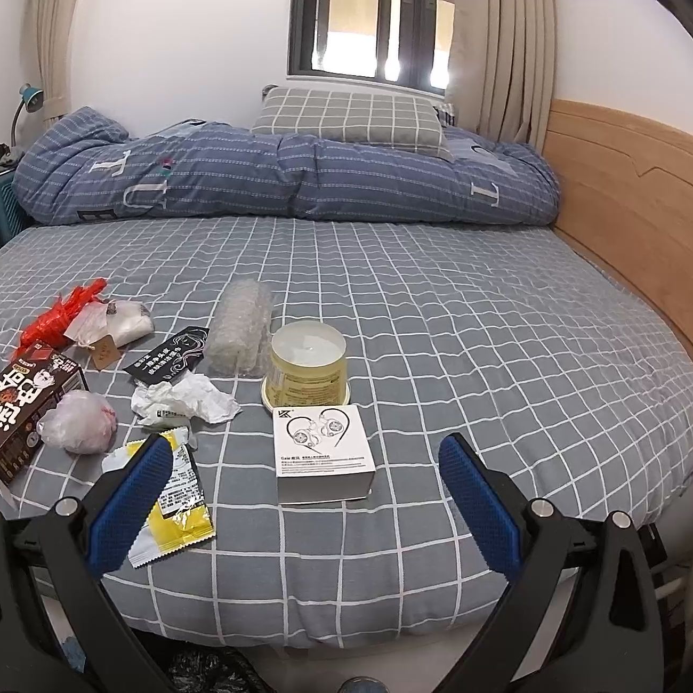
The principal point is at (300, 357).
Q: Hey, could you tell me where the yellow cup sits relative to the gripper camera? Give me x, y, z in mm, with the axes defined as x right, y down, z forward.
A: (-3, 22, 264)
